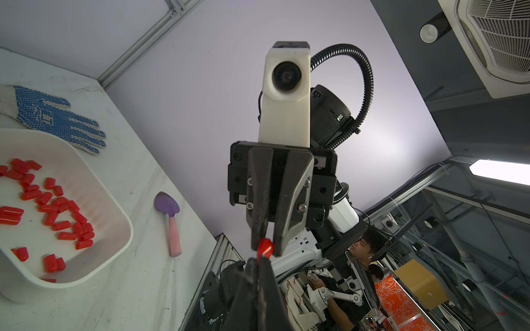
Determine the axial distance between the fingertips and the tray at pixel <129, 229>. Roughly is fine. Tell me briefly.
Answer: About 21 centimetres.
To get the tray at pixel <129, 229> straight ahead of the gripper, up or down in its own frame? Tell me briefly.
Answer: It's down in the gripper's frame.
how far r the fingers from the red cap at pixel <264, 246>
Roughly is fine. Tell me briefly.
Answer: About 1 centimetre.
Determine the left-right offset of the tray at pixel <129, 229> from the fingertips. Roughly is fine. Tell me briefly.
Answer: Roughly 26 centimetres to the left.
